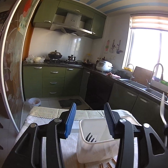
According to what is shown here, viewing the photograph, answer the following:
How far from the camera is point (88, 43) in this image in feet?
7.247

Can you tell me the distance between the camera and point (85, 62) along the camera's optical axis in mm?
1842

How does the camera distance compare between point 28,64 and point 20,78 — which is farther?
point 28,64

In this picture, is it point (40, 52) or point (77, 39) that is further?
point (77, 39)

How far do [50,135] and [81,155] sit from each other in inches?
5.44

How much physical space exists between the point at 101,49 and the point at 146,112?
182.0 centimetres

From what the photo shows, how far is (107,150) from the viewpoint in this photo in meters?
0.134

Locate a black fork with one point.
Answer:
(91, 138)

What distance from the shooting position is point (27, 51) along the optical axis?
1.424 m

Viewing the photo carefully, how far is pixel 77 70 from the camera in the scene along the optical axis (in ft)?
5.684

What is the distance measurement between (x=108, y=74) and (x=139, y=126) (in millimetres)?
1159

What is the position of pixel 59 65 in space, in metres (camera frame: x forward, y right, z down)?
(1.508, -0.482, -0.362)

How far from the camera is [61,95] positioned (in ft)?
5.848

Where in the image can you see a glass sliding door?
[14, 77]

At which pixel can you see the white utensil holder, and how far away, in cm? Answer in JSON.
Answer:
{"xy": [90, 155], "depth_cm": 13.1}

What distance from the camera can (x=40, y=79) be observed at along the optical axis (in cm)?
142.6

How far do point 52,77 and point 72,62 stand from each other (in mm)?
608

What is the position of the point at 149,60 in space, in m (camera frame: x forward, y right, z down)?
(1.115, 1.188, -0.436)

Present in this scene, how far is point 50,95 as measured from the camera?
1.643 m

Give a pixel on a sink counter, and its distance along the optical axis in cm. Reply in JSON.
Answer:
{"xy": [137, 83], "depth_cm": 115.2}

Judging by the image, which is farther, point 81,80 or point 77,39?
point 77,39
